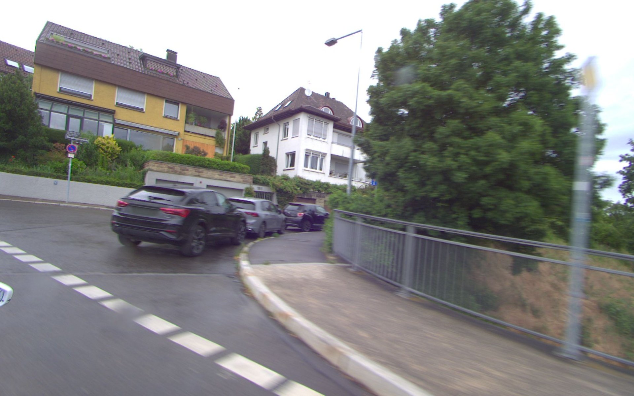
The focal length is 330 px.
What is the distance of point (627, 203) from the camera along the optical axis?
2871 centimetres

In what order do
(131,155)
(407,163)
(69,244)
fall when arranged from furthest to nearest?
(131,155) > (407,163) > (69,244)

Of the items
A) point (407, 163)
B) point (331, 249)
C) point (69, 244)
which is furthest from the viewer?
point (331, 249)

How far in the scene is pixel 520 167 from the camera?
7.99 m

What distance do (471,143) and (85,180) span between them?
20.1 metres

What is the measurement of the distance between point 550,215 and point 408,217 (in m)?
3.88

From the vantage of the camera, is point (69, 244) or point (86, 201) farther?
point (86, 201)

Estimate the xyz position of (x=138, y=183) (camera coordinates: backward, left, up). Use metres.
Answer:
(-20.55, 11.32, 1.42)

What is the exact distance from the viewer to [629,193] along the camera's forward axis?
28778 mm

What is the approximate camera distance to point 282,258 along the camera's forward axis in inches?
311

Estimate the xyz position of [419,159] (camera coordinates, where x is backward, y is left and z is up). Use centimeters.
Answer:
(-872, -270, 121)

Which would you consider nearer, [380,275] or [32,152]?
[380,275]

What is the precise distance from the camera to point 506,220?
319 inches

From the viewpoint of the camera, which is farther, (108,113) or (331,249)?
(108,113)

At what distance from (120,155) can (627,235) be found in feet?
138

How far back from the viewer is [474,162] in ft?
26.4

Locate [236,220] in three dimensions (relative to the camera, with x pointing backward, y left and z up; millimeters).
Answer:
(-9517, 2387, -373)

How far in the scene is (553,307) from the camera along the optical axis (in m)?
14.3

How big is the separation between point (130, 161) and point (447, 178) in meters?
19.9

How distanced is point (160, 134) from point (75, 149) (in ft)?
31.1

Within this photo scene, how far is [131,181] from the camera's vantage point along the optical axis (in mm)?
20494

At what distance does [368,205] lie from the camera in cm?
1136

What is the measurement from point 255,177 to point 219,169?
107 inches
